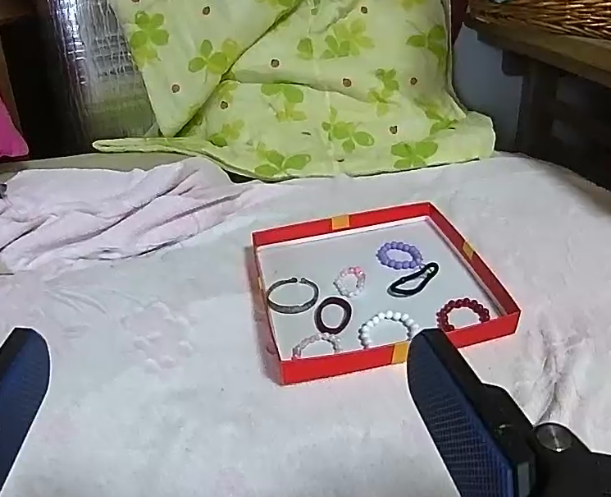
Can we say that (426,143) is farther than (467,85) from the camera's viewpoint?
No

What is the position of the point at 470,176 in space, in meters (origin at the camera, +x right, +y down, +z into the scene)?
(0.308, -0.126, 0.892)

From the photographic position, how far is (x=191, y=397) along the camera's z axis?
1.594 feet

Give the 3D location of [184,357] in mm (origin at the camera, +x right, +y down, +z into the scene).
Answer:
(-130, 122, 535)

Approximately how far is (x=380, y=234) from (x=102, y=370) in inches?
16.37

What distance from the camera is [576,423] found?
410mm

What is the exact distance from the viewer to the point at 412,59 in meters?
1.090

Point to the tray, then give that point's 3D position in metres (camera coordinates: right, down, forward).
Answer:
(385, 354), at (0.082, 0.106, 0.496)

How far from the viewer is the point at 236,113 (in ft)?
3.530

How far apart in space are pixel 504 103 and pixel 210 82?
83.2 cm

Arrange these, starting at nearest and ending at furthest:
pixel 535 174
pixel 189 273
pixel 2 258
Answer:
pixel 189 273
pixel 2 258
pixel 535 174

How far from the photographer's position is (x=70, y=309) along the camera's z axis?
617 millimetres

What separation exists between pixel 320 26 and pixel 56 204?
70.6 centimetres

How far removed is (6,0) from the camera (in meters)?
0.899

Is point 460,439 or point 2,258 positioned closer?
point 460,439

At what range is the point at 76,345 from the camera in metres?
0.549

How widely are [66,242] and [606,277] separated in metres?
0.813

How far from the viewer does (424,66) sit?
1.103 metres
